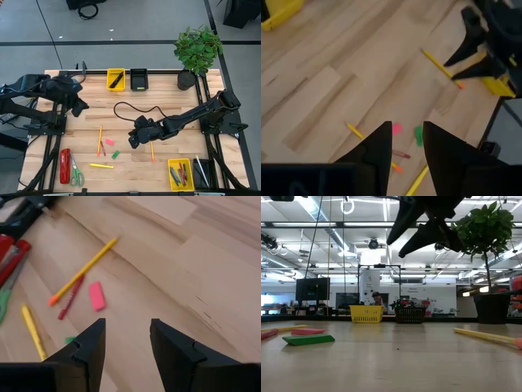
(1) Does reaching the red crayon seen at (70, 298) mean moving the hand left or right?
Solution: left
